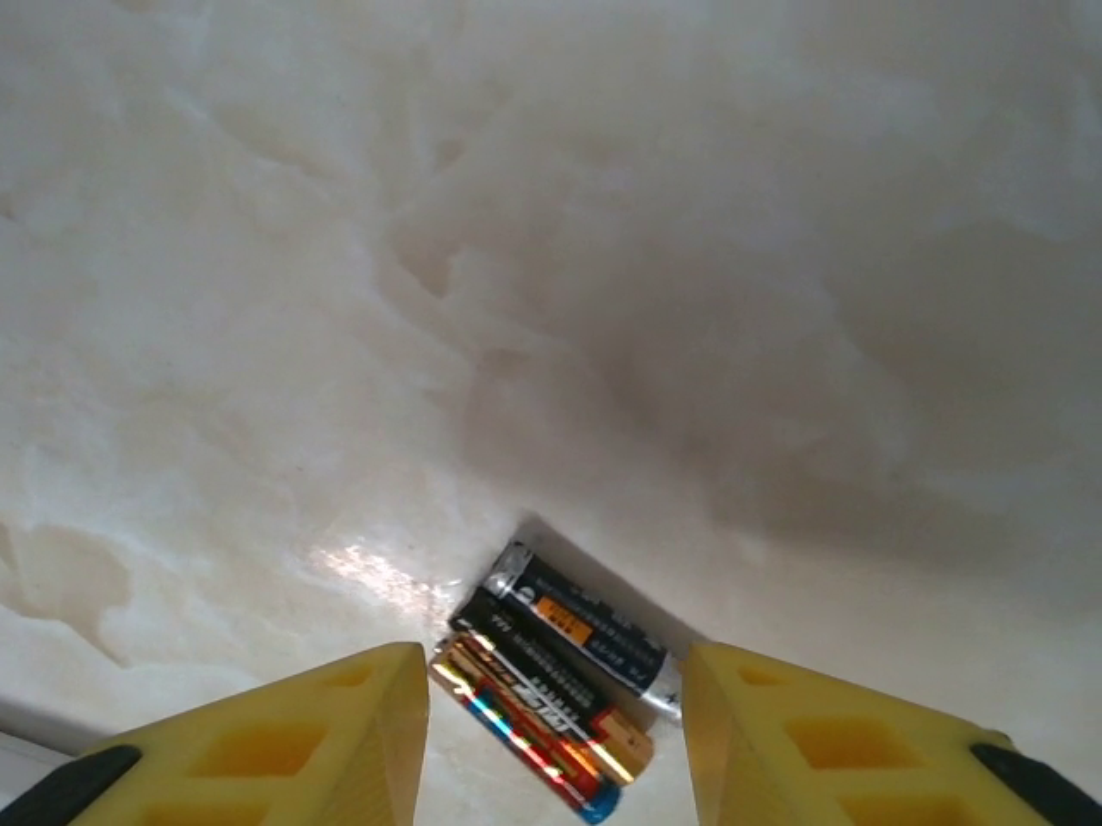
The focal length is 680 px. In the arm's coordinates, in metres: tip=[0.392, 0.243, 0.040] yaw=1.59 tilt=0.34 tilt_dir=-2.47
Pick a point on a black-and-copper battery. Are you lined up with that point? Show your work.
Black-and-copper battery: pixel (591, 795)
Where the gripper would land: (582, 605)
Error right in the image ≈ 0.002 m
Error up in the image ≈ -0.036 m
Image right, in the arm's axes = (cos(yaw), sin(yaw)) = (cos(1.59), sin(1.59)) = (-0.019, 1.000)
Image up, in the arm's axes = (-sin(yaw), cos(yaw)) = (-1.000, -0.019)
Move = error right * image right + error up * image up = 0.002 * (-0.019, 1.000) + (-0.036) * (-1.000, -0.019) = (0.036, 0.003) m
Goal = tip + move = (0.392, 0.243) + (0.036, 0.003) = (0.428, 0.246) m
Distance to move = sqrt(0.036^2 + 0.003^2) = 0.036 m
Lined up (within 0.02 m)? 0.036 >= 0.02, so no
